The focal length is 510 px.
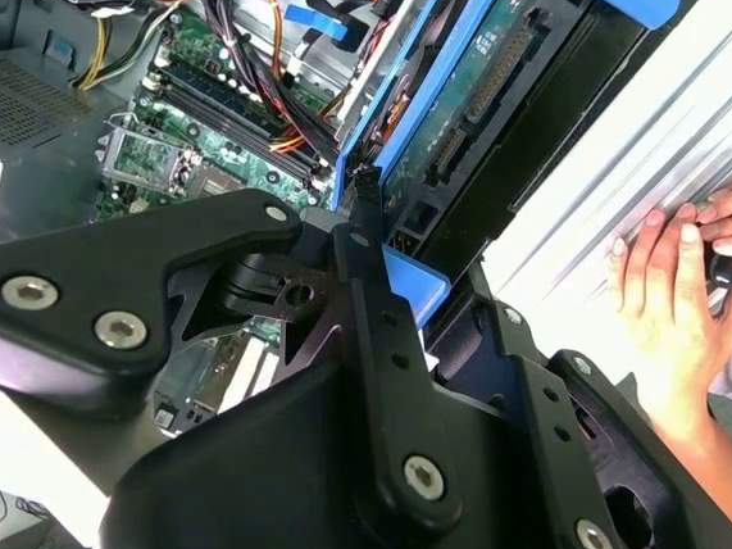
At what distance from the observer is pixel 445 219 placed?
129 mm

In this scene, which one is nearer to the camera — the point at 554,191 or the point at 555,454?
the point at 555,454

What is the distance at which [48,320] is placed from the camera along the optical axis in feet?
0.203

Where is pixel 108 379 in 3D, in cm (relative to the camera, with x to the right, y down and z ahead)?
(-3.1, 1.3, 6.1)

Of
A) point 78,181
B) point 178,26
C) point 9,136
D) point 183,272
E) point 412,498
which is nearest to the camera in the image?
point 412,498

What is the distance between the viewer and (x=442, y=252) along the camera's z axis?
13.4 cm

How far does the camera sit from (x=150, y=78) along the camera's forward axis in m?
0.384

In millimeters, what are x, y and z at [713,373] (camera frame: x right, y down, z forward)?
(306, 88, 445)

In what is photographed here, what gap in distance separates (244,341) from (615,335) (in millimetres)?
371

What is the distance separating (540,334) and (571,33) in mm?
444

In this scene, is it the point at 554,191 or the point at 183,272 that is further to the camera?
the point at 554,191

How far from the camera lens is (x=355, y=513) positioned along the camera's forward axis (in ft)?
0.207

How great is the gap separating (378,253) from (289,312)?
0.081 ft

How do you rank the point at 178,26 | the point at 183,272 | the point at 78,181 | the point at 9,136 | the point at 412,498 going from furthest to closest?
the point at 78,181, the point at 178,26, the point at 9,136, the point at 183,272, the point at 412,498

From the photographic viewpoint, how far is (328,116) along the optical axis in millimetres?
353

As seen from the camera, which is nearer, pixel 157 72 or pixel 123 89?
pixel 157 72

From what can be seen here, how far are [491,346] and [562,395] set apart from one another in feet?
0.075

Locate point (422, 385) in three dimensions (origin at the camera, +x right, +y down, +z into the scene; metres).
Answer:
(0.009, 0.017, 0.080)

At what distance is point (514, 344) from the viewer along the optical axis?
0.373 ft

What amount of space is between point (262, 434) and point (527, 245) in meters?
0.431

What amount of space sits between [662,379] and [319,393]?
1.598ft

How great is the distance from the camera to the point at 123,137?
41.3cm

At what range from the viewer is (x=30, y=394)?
62 mm
